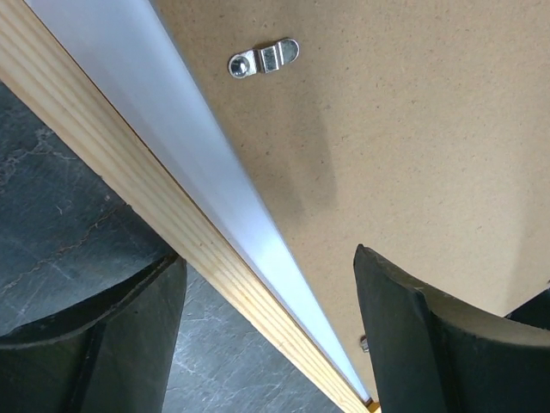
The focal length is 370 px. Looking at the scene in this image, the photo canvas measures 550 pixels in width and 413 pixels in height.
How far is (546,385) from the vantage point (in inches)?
1.93

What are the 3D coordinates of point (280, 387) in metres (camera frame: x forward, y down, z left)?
(0.247, 0.121, -0.004)

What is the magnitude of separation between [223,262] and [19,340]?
92 millimetres

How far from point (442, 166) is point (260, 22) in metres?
0.12

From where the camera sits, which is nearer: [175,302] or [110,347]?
[110,347]

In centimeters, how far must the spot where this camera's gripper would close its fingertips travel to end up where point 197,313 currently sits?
5.1

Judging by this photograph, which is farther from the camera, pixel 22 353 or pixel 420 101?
pixel 420 101

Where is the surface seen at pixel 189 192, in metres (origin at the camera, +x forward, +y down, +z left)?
(0.132, -0.005, 0.030)

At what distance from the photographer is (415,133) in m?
0.16

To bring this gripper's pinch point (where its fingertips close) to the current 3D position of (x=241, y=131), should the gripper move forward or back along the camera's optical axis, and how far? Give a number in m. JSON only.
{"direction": "back", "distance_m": 0.021}

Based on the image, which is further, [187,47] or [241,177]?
[241,177]

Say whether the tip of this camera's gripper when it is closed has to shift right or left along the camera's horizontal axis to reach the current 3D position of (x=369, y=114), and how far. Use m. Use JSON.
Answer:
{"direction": "right", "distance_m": 0.039}

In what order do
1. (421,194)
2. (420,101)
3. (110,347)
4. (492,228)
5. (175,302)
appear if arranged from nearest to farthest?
(110,347) < (175,302) < (420,101) < (421,194) < (492,228)

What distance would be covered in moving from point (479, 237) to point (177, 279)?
0.644ft

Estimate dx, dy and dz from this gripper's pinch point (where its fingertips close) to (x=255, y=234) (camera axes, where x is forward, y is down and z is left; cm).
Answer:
(0.6, -0.7, 0.6)

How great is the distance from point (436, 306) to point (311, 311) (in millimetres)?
120

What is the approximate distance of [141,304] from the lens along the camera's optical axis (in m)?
0.10

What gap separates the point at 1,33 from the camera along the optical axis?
3.46 inches

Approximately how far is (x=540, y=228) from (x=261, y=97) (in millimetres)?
255

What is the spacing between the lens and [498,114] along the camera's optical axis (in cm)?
18.0

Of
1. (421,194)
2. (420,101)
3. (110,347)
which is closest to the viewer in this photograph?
(110,347)

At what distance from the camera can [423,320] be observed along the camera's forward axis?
0.266 ft

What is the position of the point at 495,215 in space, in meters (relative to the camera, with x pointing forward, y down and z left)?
(0.231, 0.006, -0.138)

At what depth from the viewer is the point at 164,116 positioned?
0.12 meters

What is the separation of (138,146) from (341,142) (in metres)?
0.08

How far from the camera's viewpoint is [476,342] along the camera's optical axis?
0.06 meters

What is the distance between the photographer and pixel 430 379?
77mm
